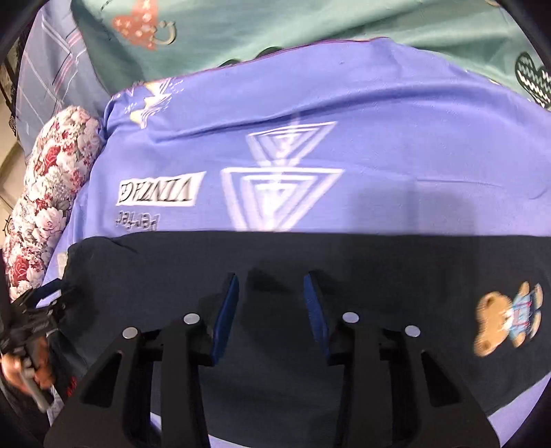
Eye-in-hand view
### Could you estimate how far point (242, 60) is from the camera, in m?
0.273m.

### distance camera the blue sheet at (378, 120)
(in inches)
5.8in.

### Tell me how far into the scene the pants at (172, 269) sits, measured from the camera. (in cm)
15.4cm.

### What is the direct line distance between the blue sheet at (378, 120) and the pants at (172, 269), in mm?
211mm.

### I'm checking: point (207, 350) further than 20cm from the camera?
No.

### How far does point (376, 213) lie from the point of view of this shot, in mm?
125mm.

